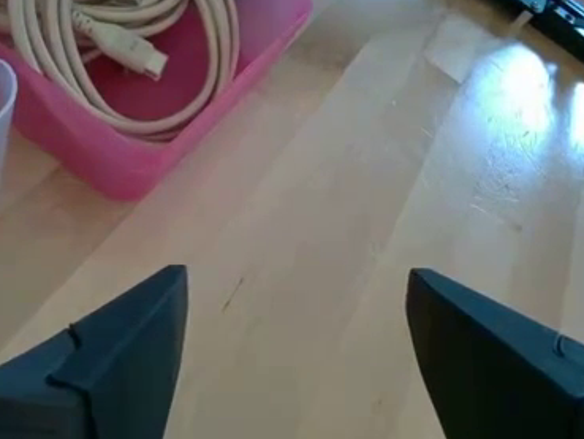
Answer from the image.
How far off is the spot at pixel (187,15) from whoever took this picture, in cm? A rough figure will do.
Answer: Looks like 35 centimetres.
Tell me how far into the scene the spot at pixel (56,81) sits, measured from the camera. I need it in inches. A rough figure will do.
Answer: It's about 9 inches away.
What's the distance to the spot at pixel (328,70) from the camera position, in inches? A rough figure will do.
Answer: About 16 inches from the camera.
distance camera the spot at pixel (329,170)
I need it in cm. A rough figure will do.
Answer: 36 centimetres, roughly.
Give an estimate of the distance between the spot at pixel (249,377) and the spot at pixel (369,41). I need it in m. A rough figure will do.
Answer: Straight line: 0.32 metres.
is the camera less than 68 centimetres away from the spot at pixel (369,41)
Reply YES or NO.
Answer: YES.
